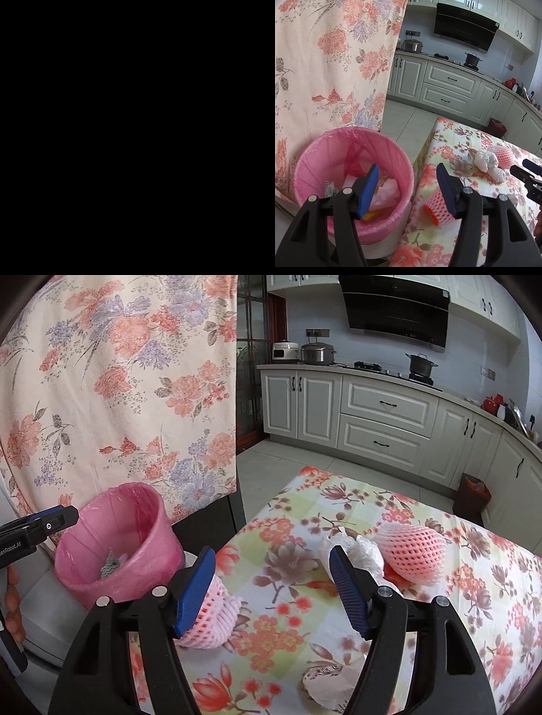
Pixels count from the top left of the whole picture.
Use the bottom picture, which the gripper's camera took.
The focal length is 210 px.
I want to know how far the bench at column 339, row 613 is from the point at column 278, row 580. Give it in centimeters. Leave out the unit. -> 9.3
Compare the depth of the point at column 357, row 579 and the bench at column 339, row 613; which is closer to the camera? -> point at column 357, row 579
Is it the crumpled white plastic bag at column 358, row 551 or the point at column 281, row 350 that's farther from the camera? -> point at column 281, row 350
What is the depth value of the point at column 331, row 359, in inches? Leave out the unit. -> 59.0
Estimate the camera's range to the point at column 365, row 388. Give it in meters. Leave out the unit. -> 1.268
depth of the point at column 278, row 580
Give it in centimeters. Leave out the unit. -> 26.9
